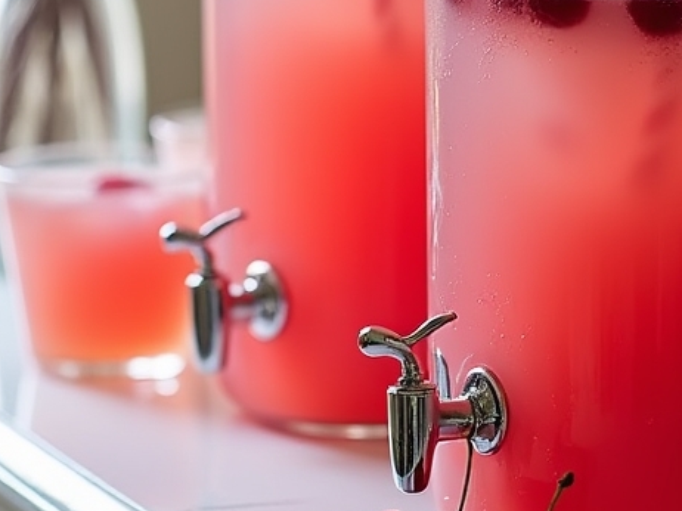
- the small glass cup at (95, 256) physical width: 0.08 m.
